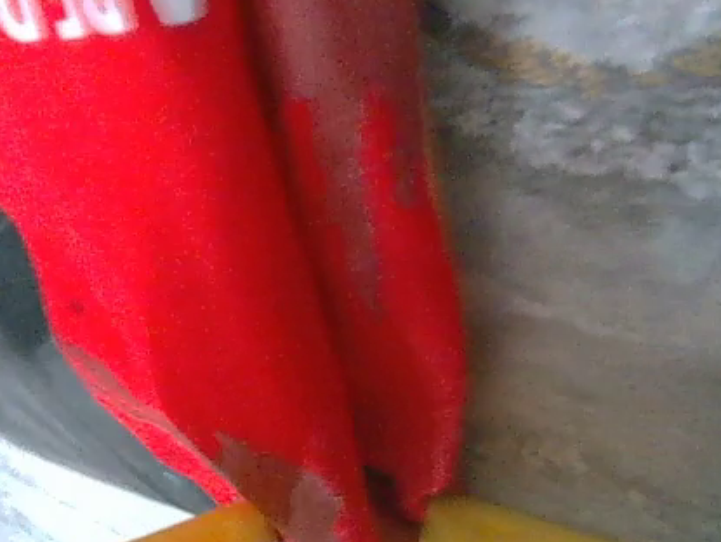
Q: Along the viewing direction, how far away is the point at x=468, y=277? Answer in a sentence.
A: I'd say 7.3 centimetres.
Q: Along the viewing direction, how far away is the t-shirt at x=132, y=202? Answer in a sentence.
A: I'd say 6.4 centimetres.
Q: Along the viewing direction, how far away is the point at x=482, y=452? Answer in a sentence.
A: I'd say 8.4 centimetres.
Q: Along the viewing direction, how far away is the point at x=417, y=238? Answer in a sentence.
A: I'd say 6.3 centimetres.
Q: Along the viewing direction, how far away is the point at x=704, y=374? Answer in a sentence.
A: I'd say 6.2 centimetres.
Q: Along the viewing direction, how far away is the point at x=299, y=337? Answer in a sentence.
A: I'd say 6.7 centimetres.
